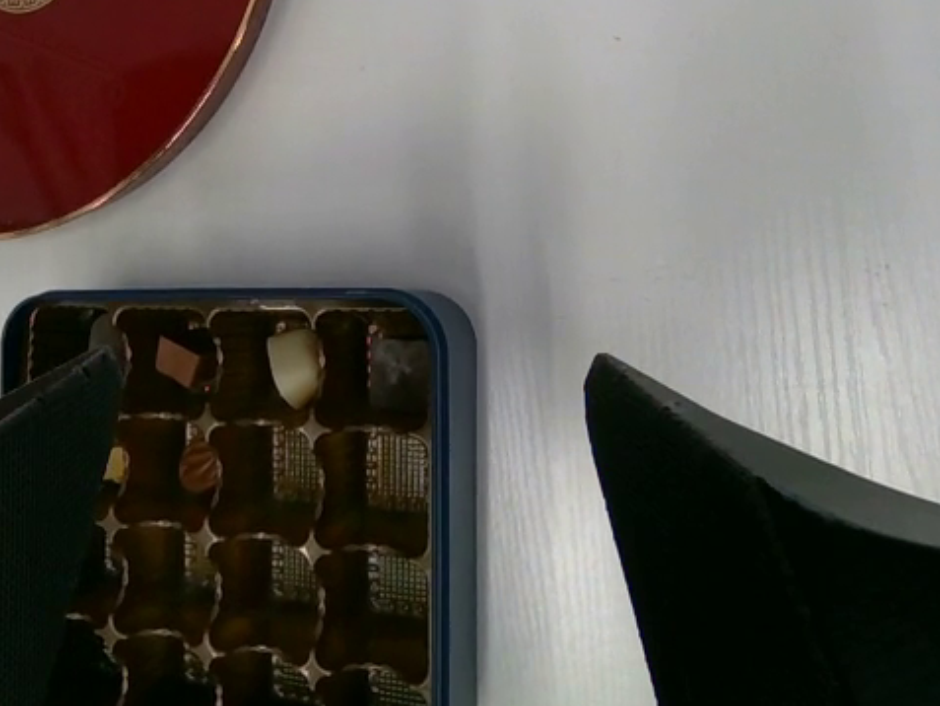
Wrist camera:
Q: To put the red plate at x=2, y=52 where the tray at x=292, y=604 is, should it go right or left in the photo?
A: right
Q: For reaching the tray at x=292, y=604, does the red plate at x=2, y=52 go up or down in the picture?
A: down
